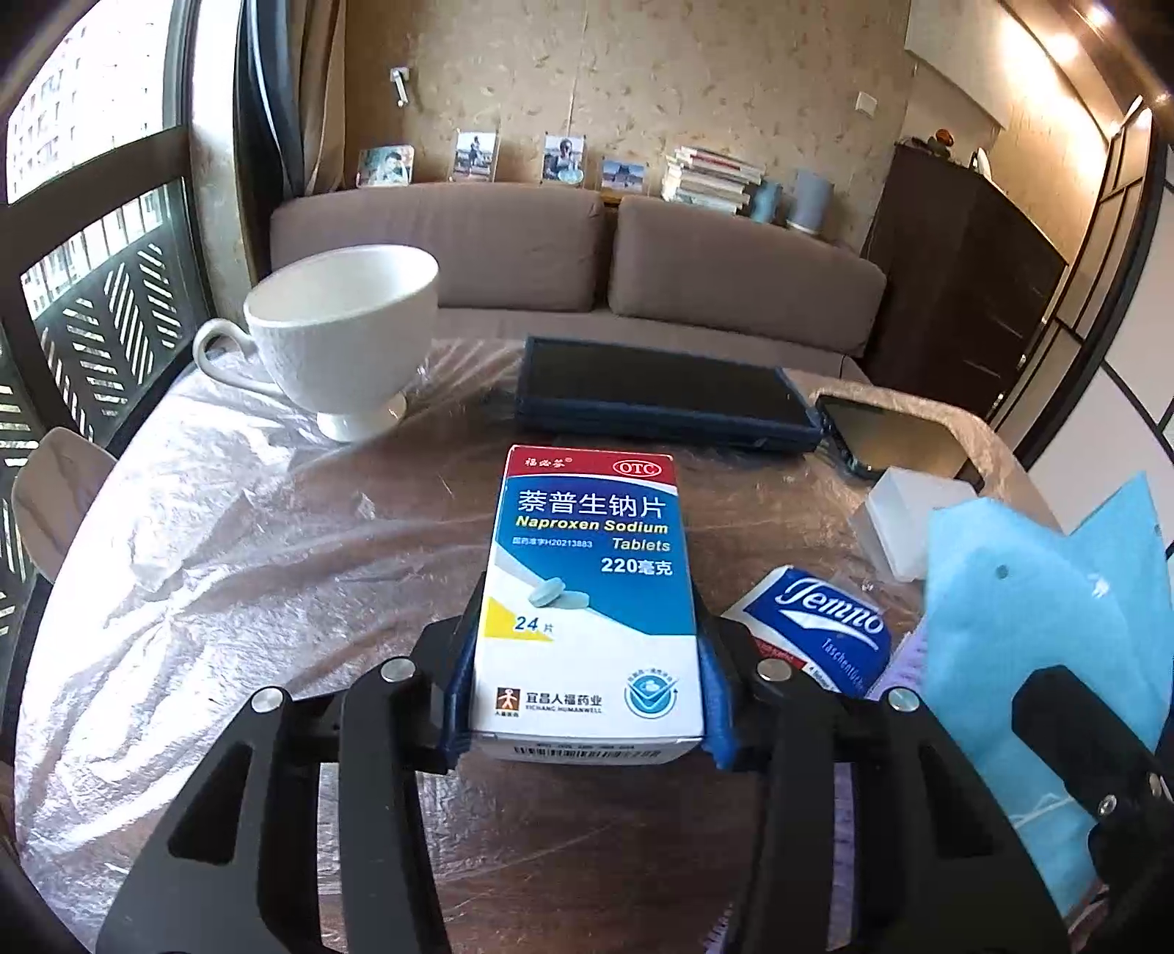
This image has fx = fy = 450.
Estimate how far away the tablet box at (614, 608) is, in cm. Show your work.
True span ≈ 4.9 cm
Edges: (480, 600), (695, 614)
Span in the image = √((695 − 480)² + (614 − 600)²) = 215 px
Distance from the camera = focal length × true span / span in the image = 450 × 4.9 / 215 = 10.3 cm
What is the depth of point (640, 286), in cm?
112.9
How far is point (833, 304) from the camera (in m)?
1.16
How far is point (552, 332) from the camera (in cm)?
108.6
